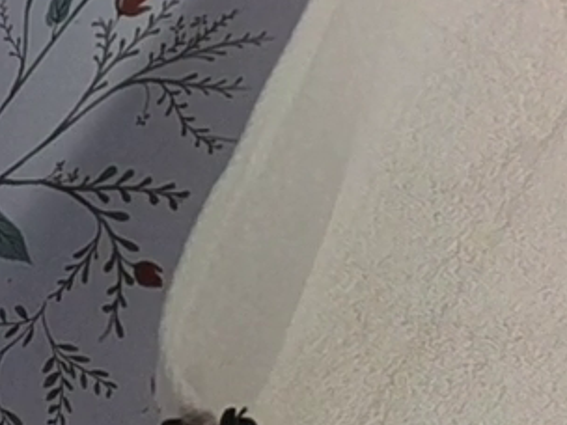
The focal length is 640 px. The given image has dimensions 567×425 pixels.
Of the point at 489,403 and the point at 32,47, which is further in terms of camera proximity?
the point at 32,47

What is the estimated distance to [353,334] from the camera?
0.18m

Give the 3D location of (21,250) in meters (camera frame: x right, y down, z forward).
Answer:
(-0.089, 0.015, 0.205)

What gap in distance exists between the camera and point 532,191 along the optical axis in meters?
0.19

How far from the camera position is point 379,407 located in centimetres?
17.8

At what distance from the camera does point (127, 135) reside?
0.21 metres

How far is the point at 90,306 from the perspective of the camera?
0.20 meters

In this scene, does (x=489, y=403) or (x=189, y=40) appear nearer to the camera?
(x=489, y=403)

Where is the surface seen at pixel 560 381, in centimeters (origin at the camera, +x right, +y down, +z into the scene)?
(8.2, 5.1, 17.4)

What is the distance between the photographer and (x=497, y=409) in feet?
0.57

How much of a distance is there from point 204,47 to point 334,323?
0.10 meters

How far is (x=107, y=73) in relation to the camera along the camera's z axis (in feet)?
0.71

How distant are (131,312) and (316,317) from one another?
0.06m

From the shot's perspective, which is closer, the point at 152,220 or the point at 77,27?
the point at 152,220

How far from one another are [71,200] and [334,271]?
0.297ft

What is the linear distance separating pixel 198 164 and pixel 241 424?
0.403ft

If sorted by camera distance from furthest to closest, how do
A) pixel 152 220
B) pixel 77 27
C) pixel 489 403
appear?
pixel 77 27 > pixel 152 220 > pixel 489 403

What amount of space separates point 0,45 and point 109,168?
74 millimetres

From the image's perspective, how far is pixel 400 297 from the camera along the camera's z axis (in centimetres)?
18.4

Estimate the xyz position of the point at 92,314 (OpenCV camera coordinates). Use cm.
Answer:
(-6.0, 3.4, 19.7)

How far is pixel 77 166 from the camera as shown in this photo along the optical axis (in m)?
0.21

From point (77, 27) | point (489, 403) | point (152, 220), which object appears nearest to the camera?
point (489, 403)

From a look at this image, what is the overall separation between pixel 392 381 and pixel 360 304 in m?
0.02
